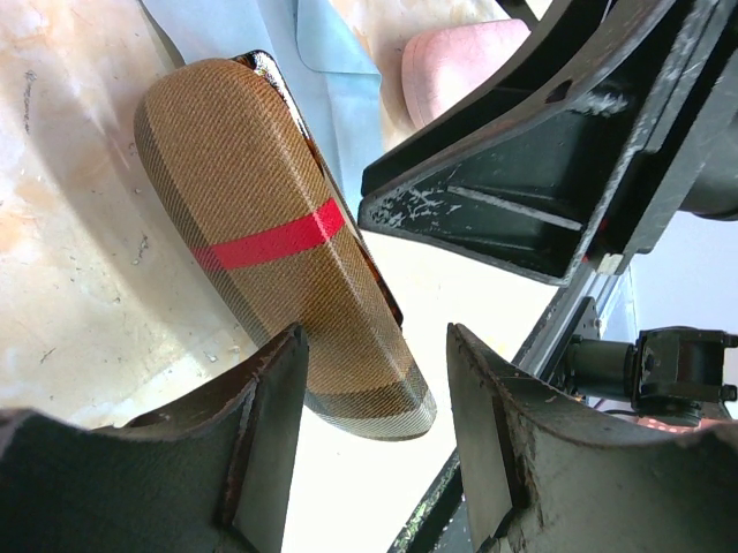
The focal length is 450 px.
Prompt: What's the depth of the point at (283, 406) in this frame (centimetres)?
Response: approx. 11.2 cm

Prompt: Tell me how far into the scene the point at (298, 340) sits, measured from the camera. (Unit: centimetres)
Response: approx. 13.3 cm

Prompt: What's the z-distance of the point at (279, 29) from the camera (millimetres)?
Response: approx. 208 mm

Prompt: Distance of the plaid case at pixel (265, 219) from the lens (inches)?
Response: approx. 5.1 in

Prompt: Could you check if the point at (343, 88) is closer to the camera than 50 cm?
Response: yes

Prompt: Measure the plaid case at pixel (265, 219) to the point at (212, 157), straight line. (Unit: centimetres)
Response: approx. 2.2 cm

